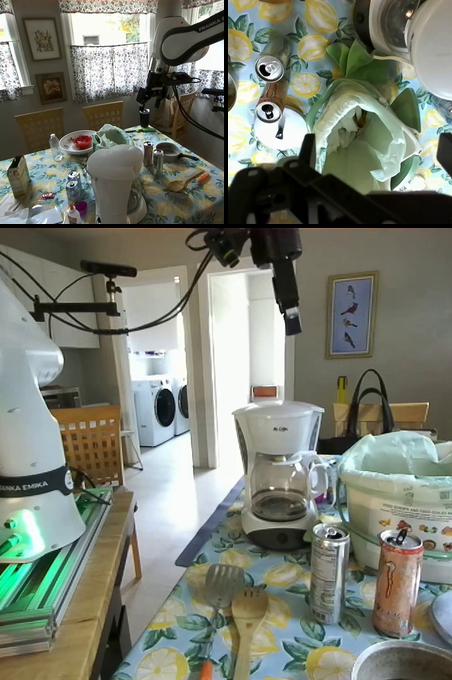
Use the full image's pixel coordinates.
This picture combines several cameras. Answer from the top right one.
camera to point [427, 111] distance pls
In cm, please. Number only.

71.5

By what amount is point [437, 128] deeper than point [444, 61], in cm? Number only.

47.1

Tell me if point [321, 42] is beyond 40 cm from the camera. Yes or no?

Yes

I'm trying to figure out how much farther back point [440, 169] is than point [258, 42]. Any idea, in cm? Number only.

31.3

Say the depth of point [380, 17]. In cm, please. Number only.

50.2

